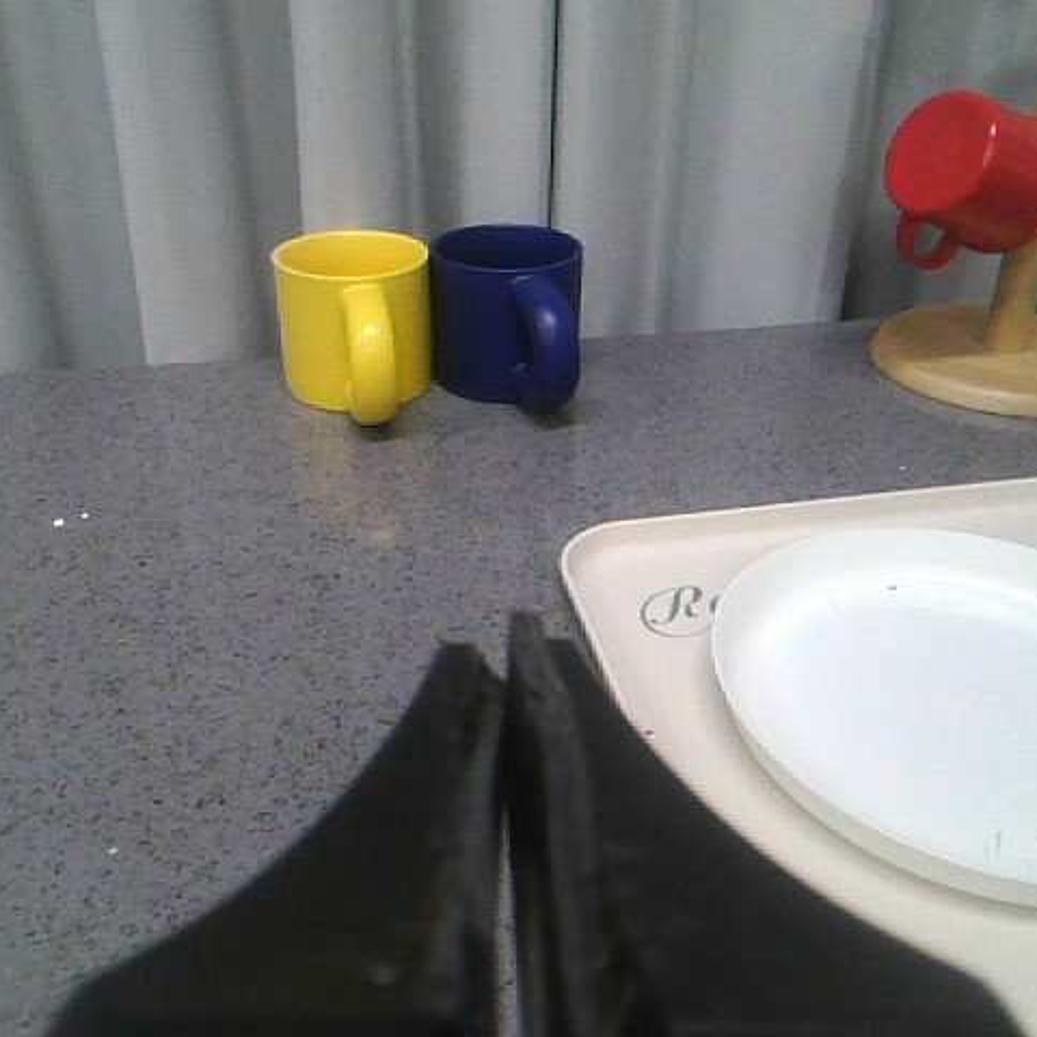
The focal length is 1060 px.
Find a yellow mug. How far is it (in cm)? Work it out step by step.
Position in the image: (353, 286)
Opposite edges: (280, 331), (429, 323)
Apparent size = sqrt((429 - 280)^2 + (331 - 323)^2) = 149 px
Physical size: about 8.4 cm
Distance = focal length * physical size / apparent size = 1060 * 8.4 / 149 = 59.8 cm
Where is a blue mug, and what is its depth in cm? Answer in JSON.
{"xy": [506, 279], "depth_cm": 57.1}
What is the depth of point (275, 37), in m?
0.60
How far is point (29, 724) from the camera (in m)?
0.38
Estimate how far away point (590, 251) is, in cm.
66.5
